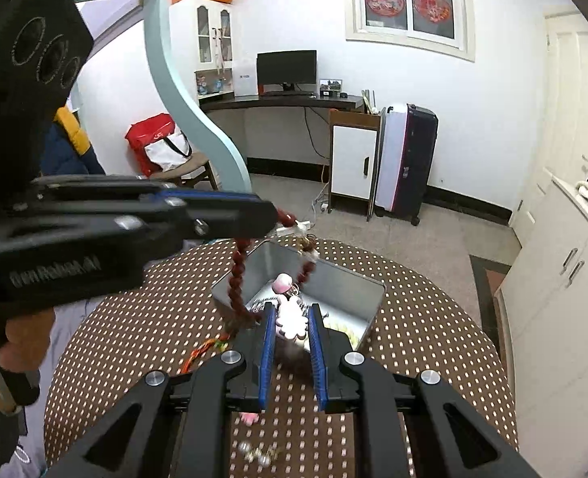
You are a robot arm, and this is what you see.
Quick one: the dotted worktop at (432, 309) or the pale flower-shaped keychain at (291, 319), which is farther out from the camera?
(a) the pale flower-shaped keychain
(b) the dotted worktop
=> (b)
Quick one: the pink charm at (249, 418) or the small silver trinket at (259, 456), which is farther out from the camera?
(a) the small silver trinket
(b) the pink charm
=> (b)
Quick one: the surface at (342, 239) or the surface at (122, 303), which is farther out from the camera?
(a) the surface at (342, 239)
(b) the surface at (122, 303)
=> (a)
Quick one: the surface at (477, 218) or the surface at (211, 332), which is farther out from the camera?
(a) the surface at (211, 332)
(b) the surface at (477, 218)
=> (b)
